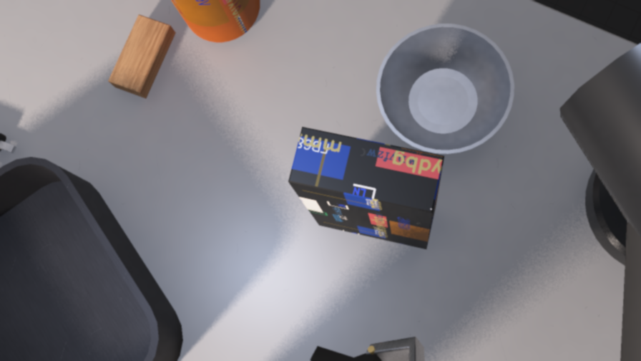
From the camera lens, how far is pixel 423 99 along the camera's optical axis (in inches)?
26.53

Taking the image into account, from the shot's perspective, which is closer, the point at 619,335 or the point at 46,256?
the point at 619,335

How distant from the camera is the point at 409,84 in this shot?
676 millimetres

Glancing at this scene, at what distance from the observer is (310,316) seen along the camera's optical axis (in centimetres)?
65.0

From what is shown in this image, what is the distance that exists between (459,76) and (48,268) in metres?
0.387

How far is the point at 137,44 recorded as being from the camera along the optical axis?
0.698m

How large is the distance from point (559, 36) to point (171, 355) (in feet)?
1.368

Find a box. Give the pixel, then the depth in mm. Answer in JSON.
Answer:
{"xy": [367, 186], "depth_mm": 489}

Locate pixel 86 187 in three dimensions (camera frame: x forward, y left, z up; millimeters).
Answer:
(662, 195, -6)

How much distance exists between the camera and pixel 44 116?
0.714m

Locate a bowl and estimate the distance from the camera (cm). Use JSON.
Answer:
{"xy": [445, 88], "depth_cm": 67.4}

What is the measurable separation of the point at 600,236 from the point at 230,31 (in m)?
0.348

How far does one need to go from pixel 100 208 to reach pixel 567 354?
394 mm

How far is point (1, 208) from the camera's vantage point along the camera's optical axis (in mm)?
682

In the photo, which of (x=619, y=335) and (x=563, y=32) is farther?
(x=563, y=32)

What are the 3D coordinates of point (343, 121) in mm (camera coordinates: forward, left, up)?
(682, -19, 51)

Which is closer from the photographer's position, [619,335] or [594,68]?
[619,335]

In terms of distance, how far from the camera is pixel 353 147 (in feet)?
1.624

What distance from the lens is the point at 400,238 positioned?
0.625m

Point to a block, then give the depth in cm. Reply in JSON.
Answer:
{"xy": [142, 56], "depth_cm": 69.5}
